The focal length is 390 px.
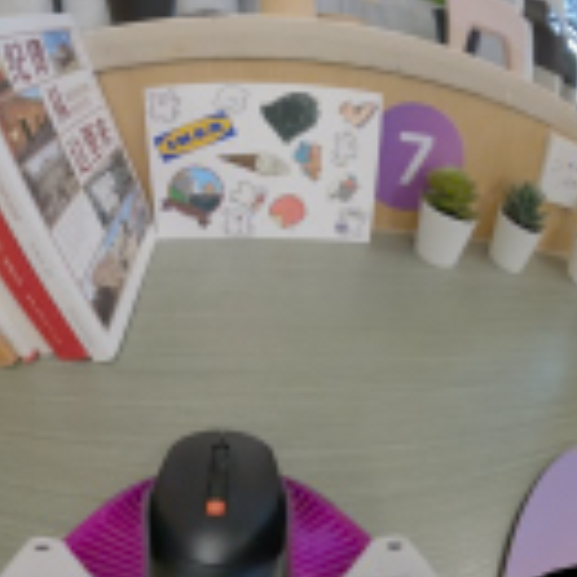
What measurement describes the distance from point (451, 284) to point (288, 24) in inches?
10.87

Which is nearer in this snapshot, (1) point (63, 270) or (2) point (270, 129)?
(1) point (63, 270)

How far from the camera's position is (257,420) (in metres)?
0.225

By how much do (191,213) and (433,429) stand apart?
0.913 feet

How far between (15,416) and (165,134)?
263 millimetres

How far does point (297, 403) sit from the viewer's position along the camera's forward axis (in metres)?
0.238

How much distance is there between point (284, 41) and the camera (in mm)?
280

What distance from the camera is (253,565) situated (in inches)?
3.93

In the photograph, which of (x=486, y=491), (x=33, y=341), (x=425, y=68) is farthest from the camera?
(x=425, y=68)

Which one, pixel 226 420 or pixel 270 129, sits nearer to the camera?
pixel 226 420

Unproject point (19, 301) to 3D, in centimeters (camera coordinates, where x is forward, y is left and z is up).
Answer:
(20.2, 16.8, -0.4)

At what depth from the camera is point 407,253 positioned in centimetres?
38.4

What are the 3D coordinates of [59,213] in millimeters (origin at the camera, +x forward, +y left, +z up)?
(200, 134, 49)

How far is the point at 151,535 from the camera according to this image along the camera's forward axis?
0.338 ft

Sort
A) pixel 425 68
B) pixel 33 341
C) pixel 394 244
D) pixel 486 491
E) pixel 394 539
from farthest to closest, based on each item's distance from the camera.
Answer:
pixel 394 244 → pixel 425 68 → pixel 33 341 → pixel 486 491 → pixel 394 539

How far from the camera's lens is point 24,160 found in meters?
0.165

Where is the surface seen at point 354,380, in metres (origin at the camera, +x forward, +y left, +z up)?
(0.256, -0.047, -0.061)

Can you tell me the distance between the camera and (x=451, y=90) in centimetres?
31.6

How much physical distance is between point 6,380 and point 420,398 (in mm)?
299

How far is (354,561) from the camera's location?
8.5 centimetres

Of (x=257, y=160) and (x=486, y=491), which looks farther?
(x=257, y=160)

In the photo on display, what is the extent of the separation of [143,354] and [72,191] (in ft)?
0.409

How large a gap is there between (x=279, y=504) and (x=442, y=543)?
0.128 metres
